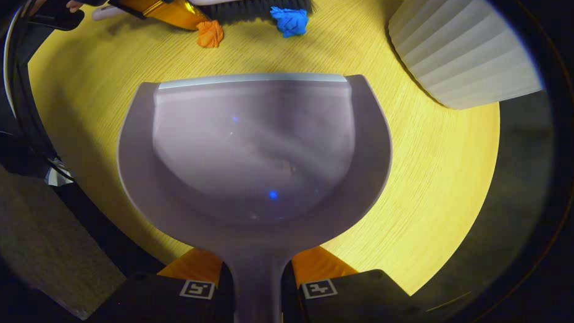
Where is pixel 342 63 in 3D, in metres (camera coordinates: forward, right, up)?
(0.190, 0.067, 0.120)

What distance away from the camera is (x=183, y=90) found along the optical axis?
5.87 inches

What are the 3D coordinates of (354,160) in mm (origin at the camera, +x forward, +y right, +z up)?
(160, 57, 0)

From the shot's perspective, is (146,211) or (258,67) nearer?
(146,211)

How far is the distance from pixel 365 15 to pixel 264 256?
13.28 inches

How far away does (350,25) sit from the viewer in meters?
0.190

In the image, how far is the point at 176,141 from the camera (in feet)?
0.495

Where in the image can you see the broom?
[249,0]

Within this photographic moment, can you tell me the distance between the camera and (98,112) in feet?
0.527

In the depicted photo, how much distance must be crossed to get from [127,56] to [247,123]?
0.697ft

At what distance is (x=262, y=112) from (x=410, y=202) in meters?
0.206

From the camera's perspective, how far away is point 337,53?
0.620 feet

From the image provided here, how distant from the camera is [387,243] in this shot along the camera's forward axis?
20.2 cm

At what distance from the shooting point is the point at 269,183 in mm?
160

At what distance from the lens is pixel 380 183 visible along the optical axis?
123 mm

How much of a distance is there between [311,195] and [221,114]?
109 millimetres

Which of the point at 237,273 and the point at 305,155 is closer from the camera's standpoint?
the point at 237,273
